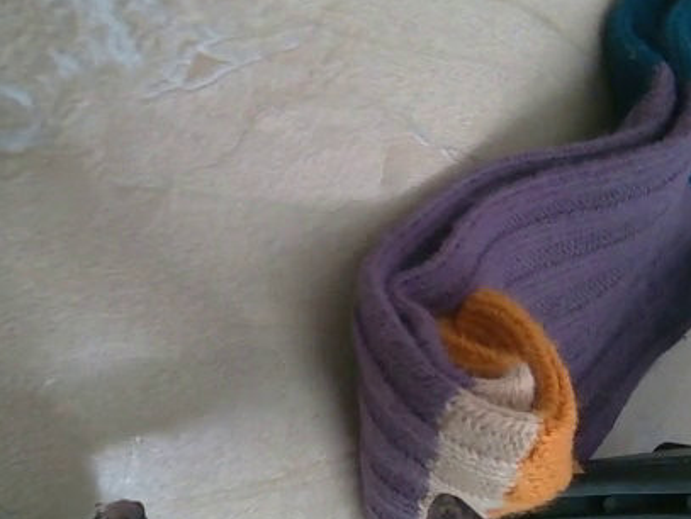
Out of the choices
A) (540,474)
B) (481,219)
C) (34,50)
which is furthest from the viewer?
(481,219)

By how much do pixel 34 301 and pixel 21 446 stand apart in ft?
0.070

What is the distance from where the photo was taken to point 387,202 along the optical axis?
0.414 feet

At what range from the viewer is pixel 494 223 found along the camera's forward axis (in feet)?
0.426

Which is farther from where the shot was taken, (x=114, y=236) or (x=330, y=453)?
(x=330, y=453)

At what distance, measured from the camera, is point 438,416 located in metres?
0.107

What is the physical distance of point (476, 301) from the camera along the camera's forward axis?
0.118 m

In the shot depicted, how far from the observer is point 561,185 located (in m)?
0.136

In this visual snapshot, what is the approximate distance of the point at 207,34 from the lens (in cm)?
9.7

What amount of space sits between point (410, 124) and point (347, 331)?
0.132 feet

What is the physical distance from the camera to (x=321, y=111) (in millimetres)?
113

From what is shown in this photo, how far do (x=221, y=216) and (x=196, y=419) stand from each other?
0.034 m

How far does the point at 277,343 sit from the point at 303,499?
34 millimetres

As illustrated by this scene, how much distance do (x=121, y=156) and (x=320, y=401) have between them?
0.193 feet

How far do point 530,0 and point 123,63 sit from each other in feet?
0.293

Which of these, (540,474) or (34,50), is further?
(540,474)

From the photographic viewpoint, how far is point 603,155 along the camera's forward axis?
142 mm

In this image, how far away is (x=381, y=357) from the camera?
0.364 feet

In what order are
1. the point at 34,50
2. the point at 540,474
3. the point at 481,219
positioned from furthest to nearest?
1. the point at 481,219
2. the point at 540,474
3. the point at 34,50

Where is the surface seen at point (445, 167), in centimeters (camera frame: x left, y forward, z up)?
(-1.9, 13.5, 1.8)

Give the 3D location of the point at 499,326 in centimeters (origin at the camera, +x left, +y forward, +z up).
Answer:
(-2.6, 11.4, -1.1)

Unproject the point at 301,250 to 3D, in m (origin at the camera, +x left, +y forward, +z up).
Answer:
(0.008, 0.115, 0.001)

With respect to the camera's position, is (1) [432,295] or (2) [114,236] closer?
(2) [114,236]
